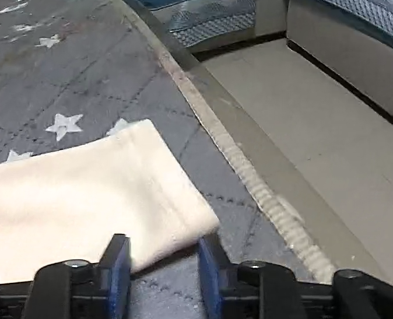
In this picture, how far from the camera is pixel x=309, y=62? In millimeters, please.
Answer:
1572 mm.
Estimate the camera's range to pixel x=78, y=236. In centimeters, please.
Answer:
16.3 cm.
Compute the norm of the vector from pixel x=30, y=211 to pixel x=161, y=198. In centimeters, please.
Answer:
5.6 cm.
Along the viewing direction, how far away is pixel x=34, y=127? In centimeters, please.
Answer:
24.7 cm.
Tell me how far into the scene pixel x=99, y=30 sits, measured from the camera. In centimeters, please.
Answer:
34.6 cm.
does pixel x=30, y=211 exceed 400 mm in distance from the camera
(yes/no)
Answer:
No.
